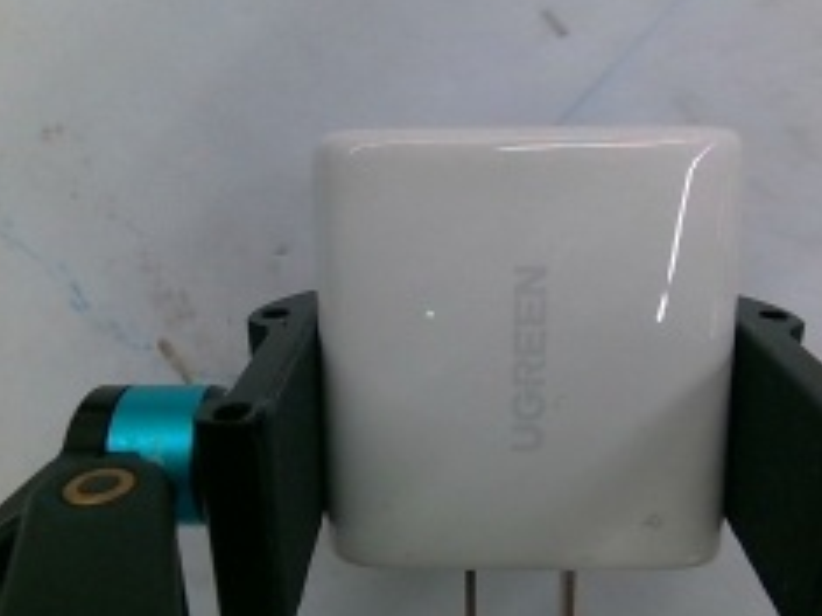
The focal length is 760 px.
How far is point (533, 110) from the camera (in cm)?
12.6
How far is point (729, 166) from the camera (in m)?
0.083
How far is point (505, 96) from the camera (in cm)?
12.6
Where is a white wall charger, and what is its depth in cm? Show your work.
Position in the image: (526, 246)
Opposite edges: (526, 131), (526, 565)
Size in the image = 565 - 131 = 434 px
Actual size ≈ 5.0 cm
Depth = focal length × actual size / size in the image = 760 × 5.0 / 434 = 8.8 cm
